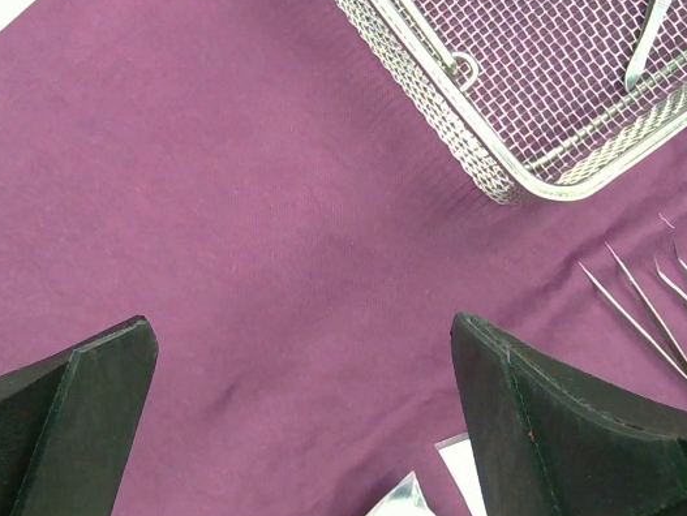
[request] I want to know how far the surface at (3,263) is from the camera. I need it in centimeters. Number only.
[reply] 28
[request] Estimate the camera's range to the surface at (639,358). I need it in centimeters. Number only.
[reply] 28
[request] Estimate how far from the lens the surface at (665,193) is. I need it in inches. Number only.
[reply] 11
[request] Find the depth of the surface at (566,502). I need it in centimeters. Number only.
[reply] 8
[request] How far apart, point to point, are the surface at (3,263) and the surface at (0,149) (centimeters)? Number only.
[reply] 6
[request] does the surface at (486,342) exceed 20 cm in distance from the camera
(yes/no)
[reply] no
